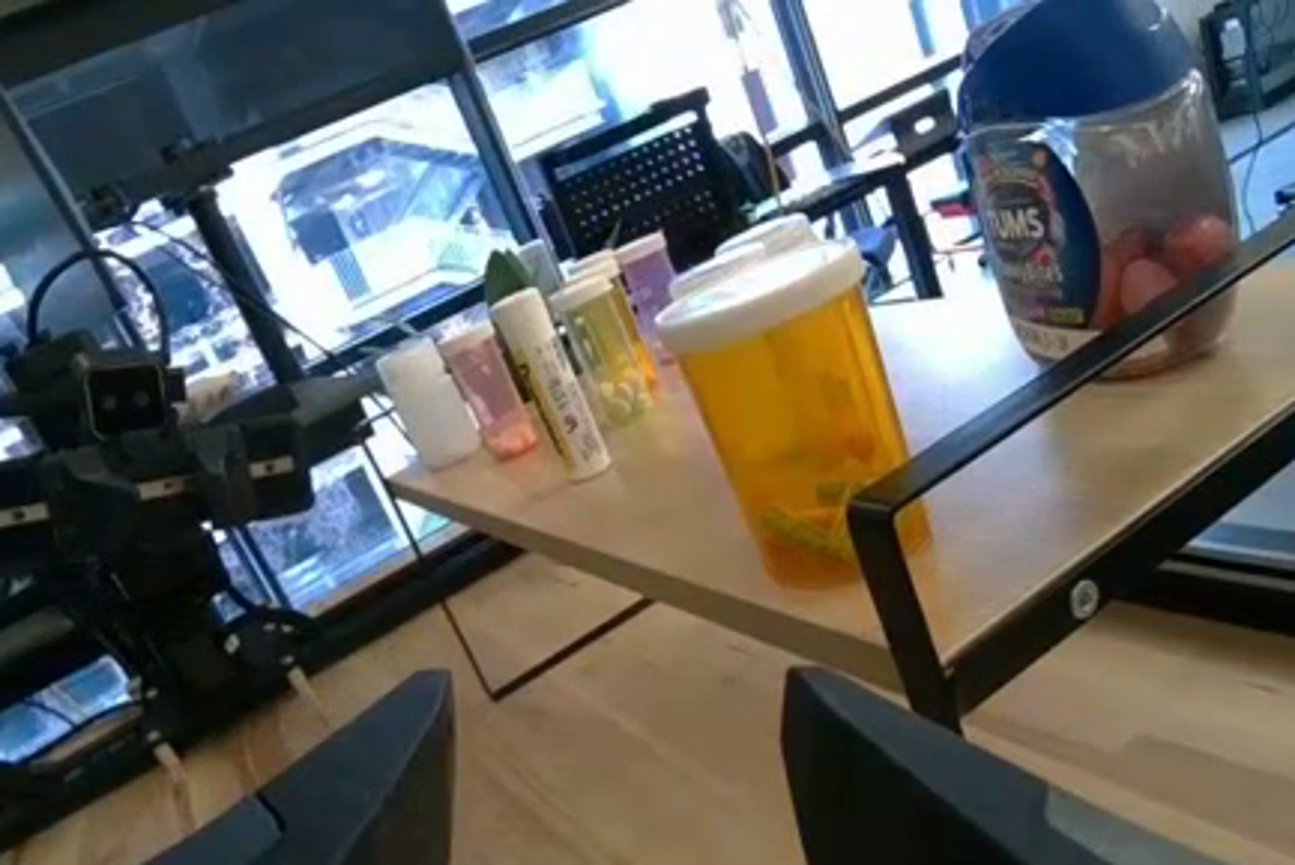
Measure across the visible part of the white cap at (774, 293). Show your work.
Real span ~ 4.3 cm
Edge pixels: (664, 341), (859, 256)
Apparent span = sqrt((859 - 664)**2 + (341 - 256)**2) = 213 px
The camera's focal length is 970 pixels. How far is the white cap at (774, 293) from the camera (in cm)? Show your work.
Distance = focal length * real span / apparent span = 970 * 4.3 / 213 = 19.6 cm
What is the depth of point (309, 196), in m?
3.643
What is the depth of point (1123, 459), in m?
0.211
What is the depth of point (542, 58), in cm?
390.4
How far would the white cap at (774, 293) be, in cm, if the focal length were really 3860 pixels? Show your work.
Distance = focal length * real span / apparent span = 3860 * 4.3 / 213 = 77.9 cm
